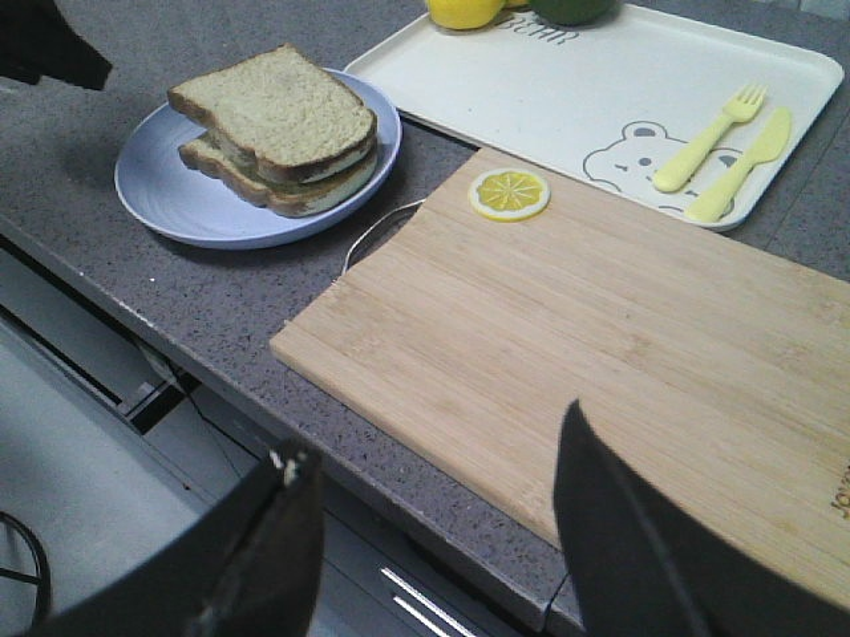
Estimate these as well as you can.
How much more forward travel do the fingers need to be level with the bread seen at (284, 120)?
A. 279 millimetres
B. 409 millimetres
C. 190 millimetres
B. 409 millimetres

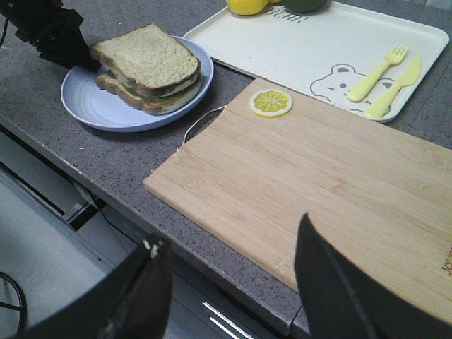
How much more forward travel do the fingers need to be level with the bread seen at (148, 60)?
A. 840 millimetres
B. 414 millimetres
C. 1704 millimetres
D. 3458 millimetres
B. 414 millimetres

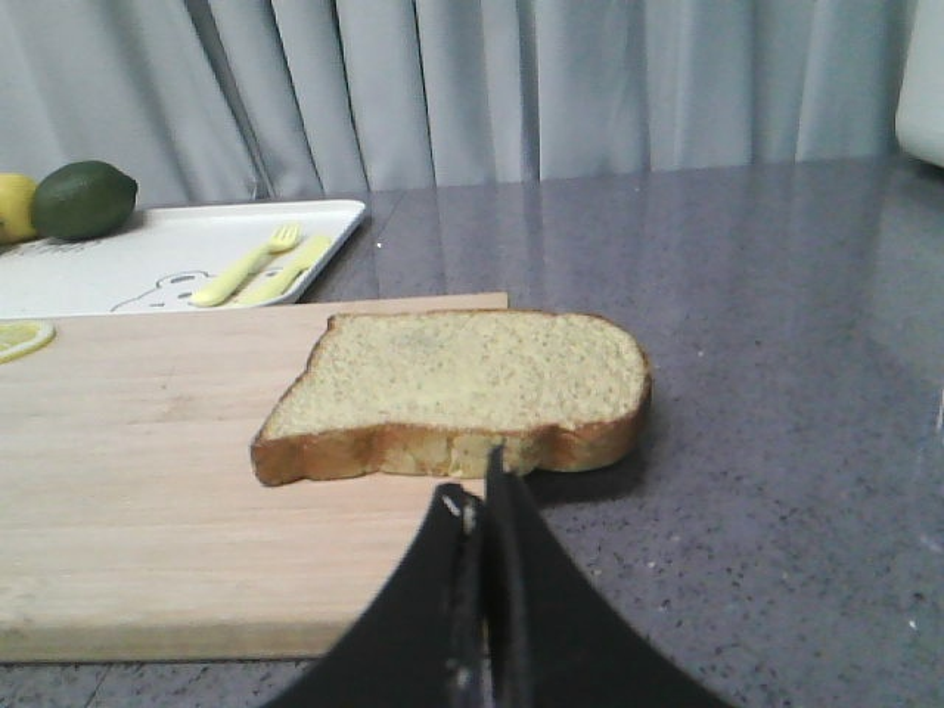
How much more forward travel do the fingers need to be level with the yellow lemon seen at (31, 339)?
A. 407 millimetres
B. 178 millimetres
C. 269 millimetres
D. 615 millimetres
C. 269 millimetres

